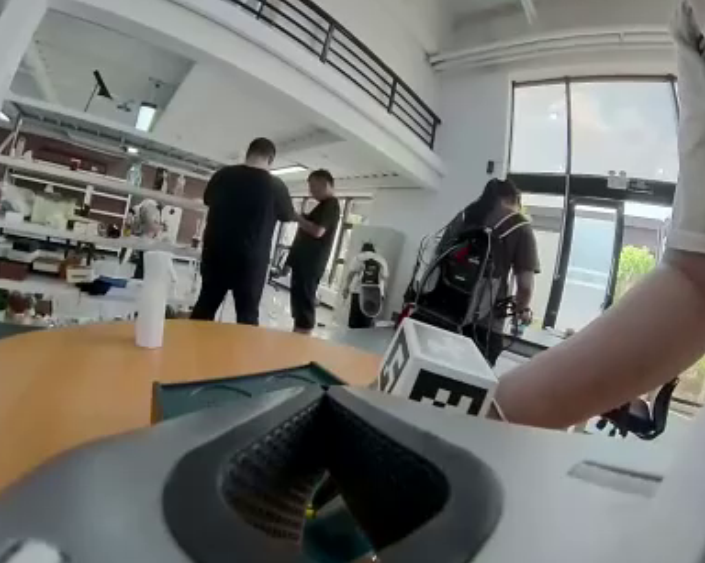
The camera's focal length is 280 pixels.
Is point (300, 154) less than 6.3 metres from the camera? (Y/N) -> Y.
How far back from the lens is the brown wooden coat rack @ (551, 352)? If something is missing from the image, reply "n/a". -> n/a
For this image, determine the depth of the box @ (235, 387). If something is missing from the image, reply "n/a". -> 0.32 metres.
